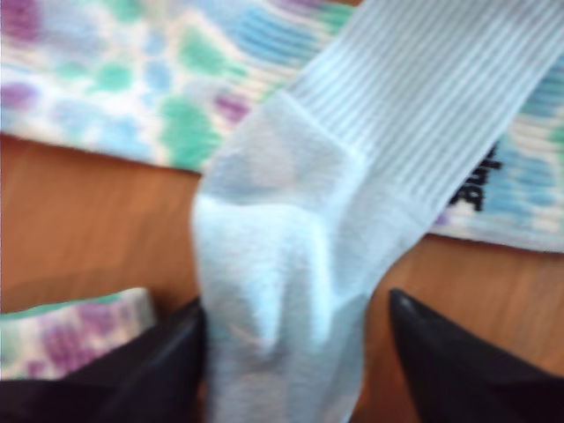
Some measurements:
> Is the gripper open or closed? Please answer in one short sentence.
The gripper is open, with its two fingers apart.
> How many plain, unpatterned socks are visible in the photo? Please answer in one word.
One
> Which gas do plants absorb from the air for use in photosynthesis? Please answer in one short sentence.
Plants absorb carbon dioxide for photosynthesis.
> What's the z-distance of the plain light blue sock at column 300, row 263 from the camera? Use a full sentence.
The plain light blue sock at column 300, row 263 appears at a camera distance of 0.111 m.
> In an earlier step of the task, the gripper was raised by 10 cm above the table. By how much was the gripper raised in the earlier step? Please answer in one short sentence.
The gripper was raised by 10 cm.
> What's the z-distance of point column 451, row 405 from the camera? Use a full sentence.
The z-distance from the camera to point column 451, row 405 is 0.091 m.
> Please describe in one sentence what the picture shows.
The picture shows a plain light blue sock near two dark gripper fingers, with colorful tie-dye patterned fabric items lying on a brown wooden surface.
> More than 0.4 m between the camera and point column 181, row 28? True or false?
False.
